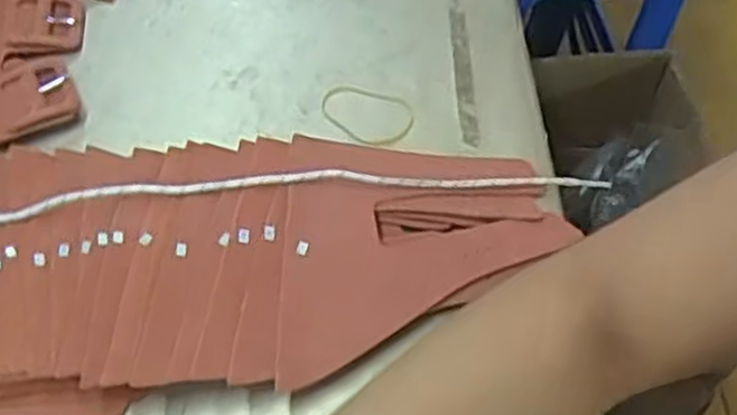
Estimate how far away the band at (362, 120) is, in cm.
55.0
